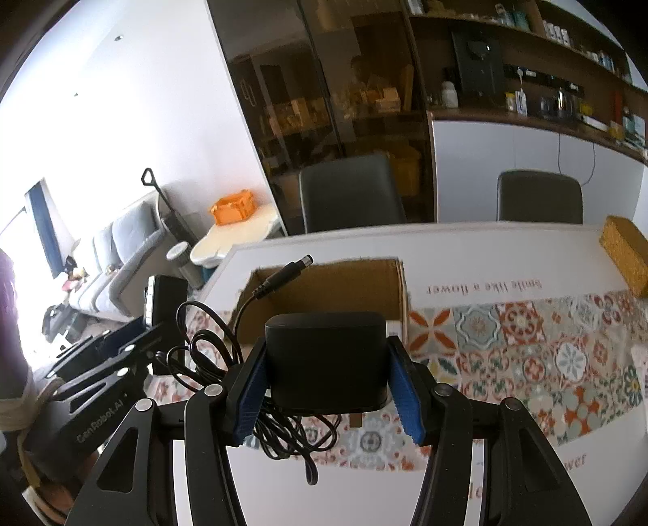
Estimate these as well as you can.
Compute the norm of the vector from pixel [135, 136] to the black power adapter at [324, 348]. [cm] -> 243.8 centimetres
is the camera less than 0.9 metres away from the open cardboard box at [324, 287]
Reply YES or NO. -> YES
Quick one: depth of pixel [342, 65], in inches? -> 31.6 inches
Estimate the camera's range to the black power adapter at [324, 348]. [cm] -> 9.9 centimetres
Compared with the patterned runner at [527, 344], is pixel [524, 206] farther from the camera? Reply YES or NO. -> YES
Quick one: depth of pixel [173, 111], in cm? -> 126.0 centimetres
